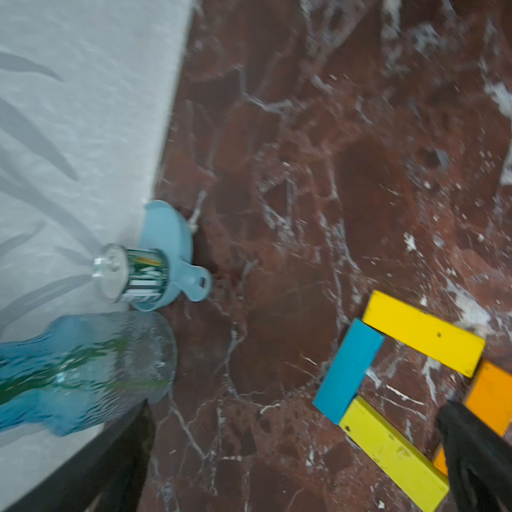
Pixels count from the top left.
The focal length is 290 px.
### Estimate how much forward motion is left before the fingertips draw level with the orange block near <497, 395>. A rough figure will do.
About 0.08m.

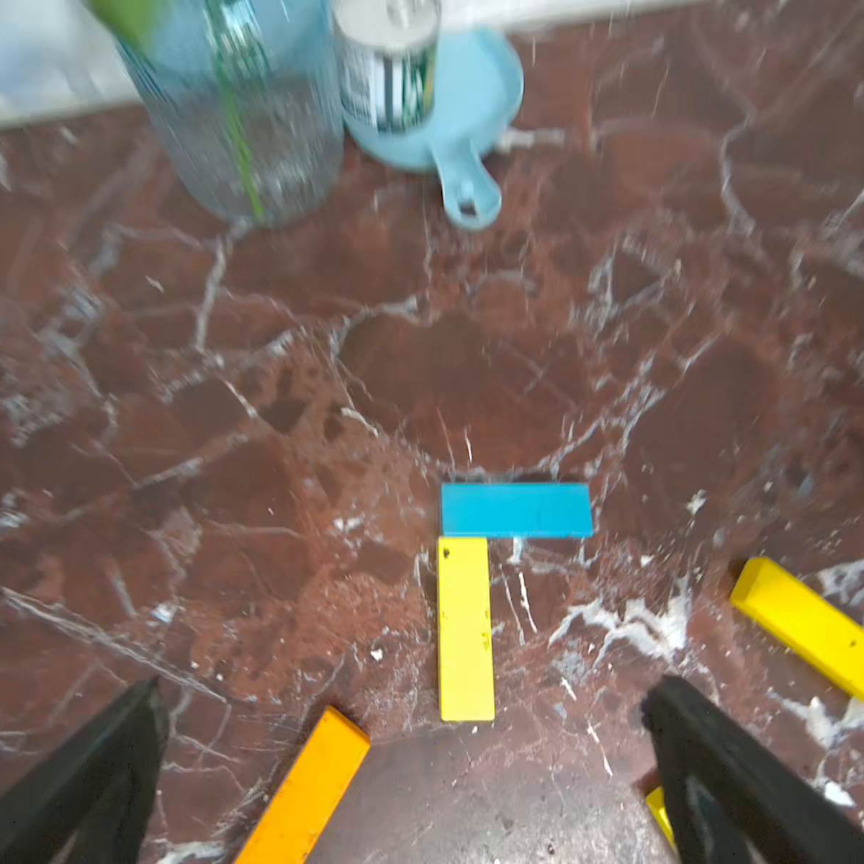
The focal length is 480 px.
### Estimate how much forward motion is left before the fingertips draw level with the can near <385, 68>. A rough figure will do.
About 0.33m.

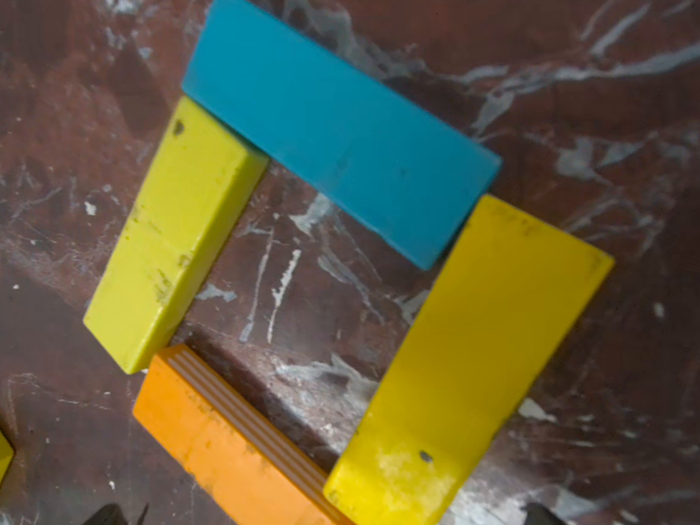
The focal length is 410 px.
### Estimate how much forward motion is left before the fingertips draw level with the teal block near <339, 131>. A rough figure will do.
About 0.05m.

